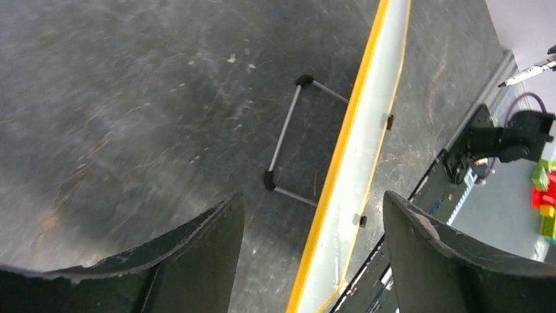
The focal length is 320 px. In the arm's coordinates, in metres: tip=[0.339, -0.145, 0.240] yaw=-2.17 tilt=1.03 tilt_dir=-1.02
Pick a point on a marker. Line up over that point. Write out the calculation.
Marker: at (543, 65)
Spot straight below the gripper: (193, 178)
Gap right in the image ≈ 0.263 m
Gap up in the image ≈ 0.107 m
Image right, in the arm's axes = (cos(yaw), sin(yaw)) = (cos(-2.17), sin(-2.17)) = (-0.564, -0.826)
Image up, in the arm's axes = (-sin(yaw), cos(yaw)) = (0.826, -0.564)
Move = gap right · image right + gap up · image up = 0.263 · (-0.564, -0.826) + 0.107 · (0.826, -0.564) = (-0.060, -0.278) m
New position = tip + move = (0.339, -0.145) + (-0.060, -0.278) = (0.279, -0.423) m
Length of the move = √((-0.060)² + (-0.278)²) = 0.284 m
Lined up already (within 0.02 m)? 0.284 ≥ 0.02, so no
